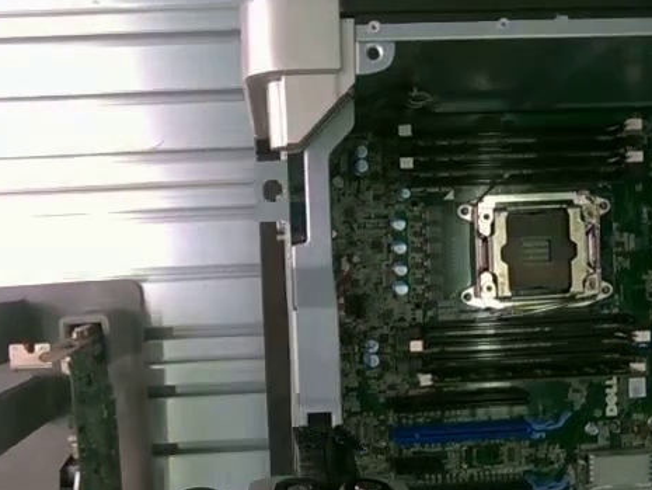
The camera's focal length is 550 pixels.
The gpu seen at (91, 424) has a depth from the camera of 0.301 m.
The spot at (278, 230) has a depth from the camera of 0.349 m.
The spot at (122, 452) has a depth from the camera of 0.362 m.
